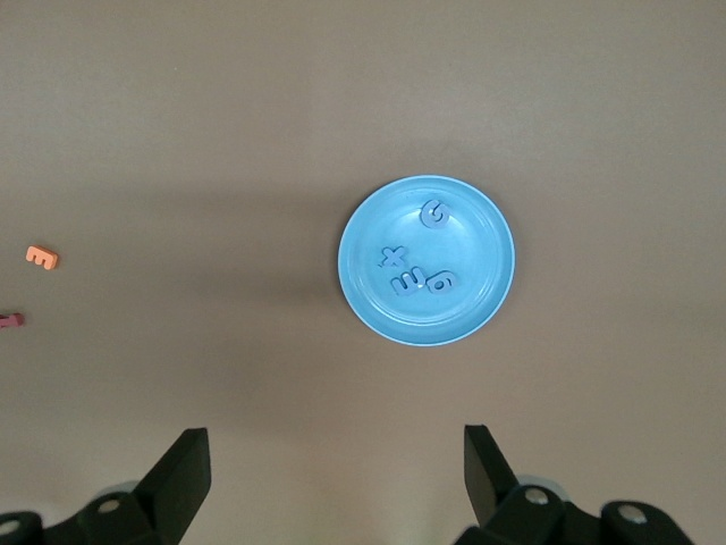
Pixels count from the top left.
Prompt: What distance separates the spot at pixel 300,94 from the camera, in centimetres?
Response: About 47.8 cm.

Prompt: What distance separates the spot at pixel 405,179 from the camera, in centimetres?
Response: About 47.0 cm.

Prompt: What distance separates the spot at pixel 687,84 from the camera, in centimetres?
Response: About 45.4 cm.

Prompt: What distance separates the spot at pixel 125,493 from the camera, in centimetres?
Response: About 10.7 cm.

